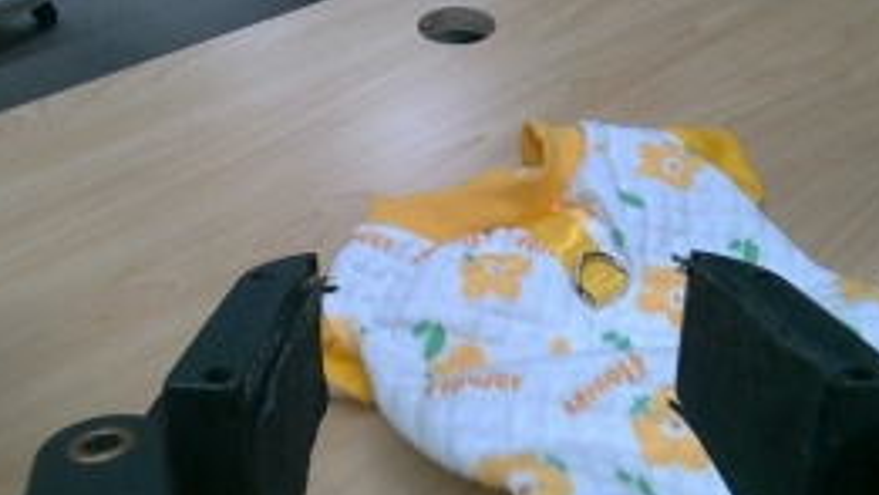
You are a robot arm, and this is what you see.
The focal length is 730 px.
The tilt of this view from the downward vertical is 46 deg.
